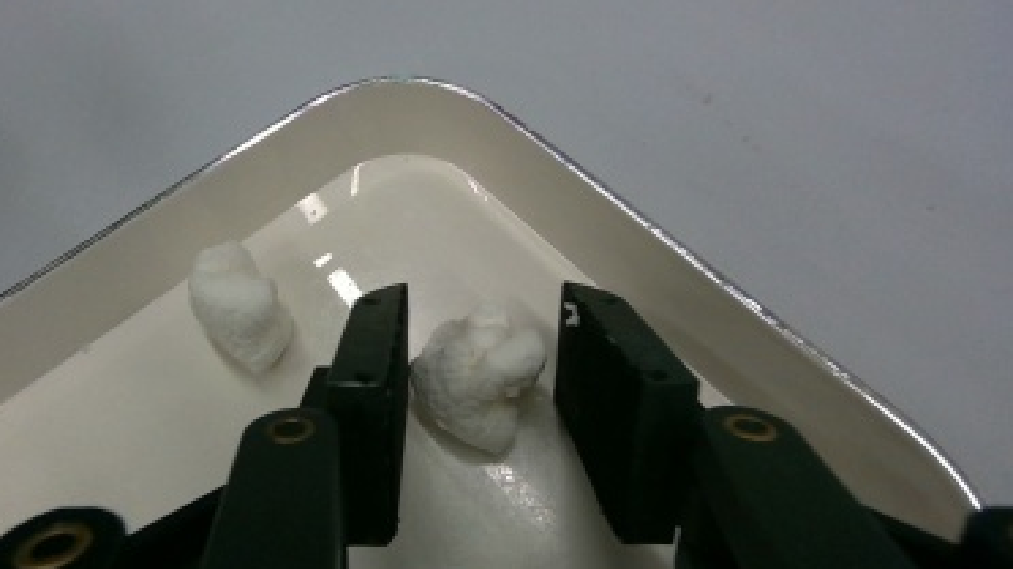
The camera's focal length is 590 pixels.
With the shallow white rectangular tray located at 69,404 as the goal, is the required motion of the white marshmallow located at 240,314 to the left or to the right in the image?
left
Which way does the white marshmallow have to go in the picture to reach the shallow white rectangular tray located at 69,404? Up or down?
down
In the robot's view, is the white marshmallow narrower than 30 millimeters?
yes
